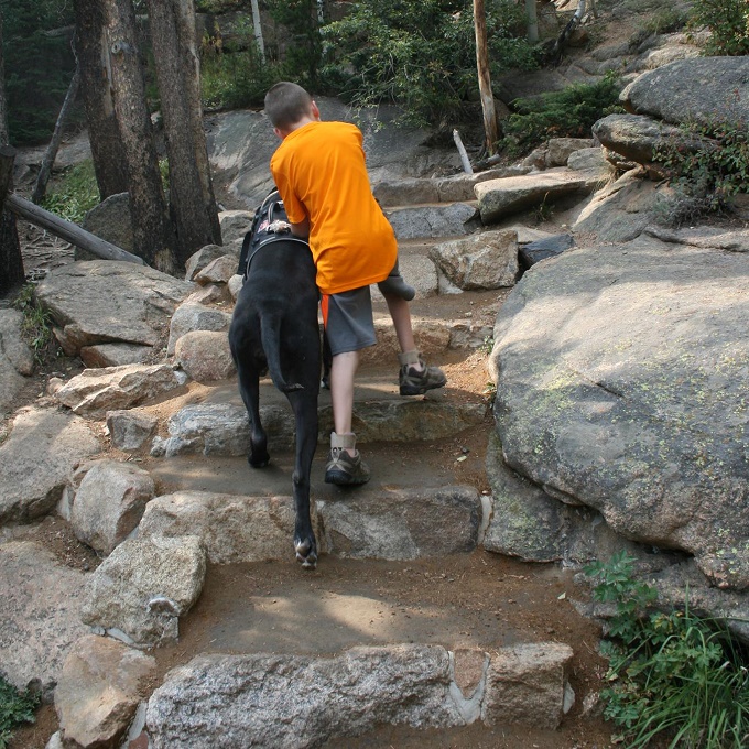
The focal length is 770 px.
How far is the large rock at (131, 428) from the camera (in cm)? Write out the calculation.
Edges: (106, 425), (157, 425)
Actual size ≈ 34.6 cm
Apparent size = 157 − 106 = 51 px
Distance from the camera = focal length × actual size ÷ apparent size = 770 × 34.6 ÷ 51 = 522.4 cm
